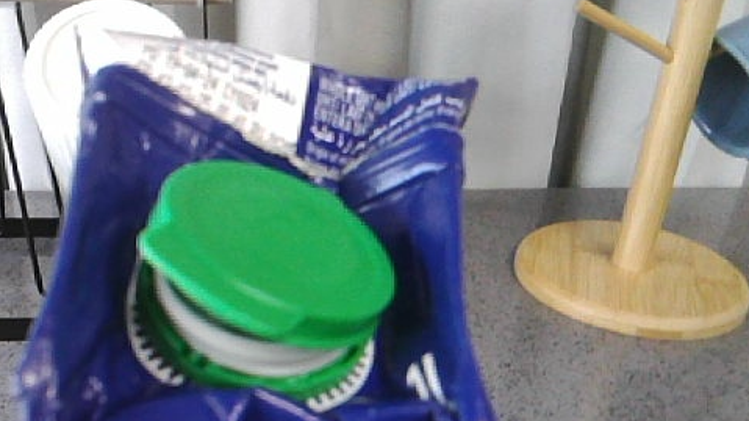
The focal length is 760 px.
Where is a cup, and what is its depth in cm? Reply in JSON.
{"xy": [732, 116], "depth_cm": 44.7}
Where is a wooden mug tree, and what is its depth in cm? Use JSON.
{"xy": [632, 277], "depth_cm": 46.6}
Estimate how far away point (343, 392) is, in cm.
7.9
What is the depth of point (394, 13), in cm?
58.0
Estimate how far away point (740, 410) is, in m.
0.375
